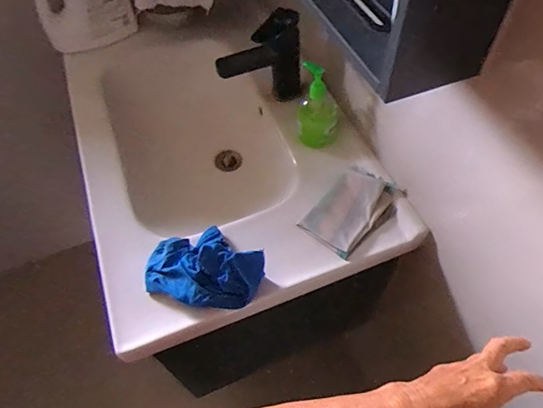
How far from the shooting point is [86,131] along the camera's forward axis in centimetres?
89.3

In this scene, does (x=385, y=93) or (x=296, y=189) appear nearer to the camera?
(x=385, y=93)

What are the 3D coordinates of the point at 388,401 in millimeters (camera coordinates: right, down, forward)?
(100, 167, 345)

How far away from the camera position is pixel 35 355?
0.659 meters

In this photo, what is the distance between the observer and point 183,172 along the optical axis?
943mm

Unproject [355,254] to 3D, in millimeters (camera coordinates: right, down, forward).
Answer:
(127, 76, 619)

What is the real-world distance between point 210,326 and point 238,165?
1.455 ft

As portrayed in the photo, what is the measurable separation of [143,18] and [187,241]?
618mm

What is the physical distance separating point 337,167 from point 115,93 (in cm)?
57.9

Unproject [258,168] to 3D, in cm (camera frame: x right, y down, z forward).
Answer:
(-3.0, -8.1, 93.6)

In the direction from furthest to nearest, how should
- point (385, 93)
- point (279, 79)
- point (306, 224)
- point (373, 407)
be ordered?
1. point (279, 79)
2. point (306, 224)
3. point (385, 93)
4. point (373, 407)

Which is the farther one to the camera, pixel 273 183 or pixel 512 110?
pixel 273 183

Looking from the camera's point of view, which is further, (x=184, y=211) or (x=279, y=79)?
(x=184, y=211)

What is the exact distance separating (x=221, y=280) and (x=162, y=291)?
90 mm

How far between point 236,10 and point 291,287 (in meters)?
0.665

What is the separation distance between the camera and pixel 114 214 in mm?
889

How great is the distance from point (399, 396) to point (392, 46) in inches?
11.97

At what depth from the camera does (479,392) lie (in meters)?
0.339

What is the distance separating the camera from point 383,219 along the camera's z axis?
658mm

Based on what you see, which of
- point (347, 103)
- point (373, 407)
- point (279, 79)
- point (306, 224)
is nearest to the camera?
point (373, 407)

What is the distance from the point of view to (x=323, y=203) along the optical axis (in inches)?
26.81

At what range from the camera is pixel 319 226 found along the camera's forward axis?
651mm

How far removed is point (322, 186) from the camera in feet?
2.296
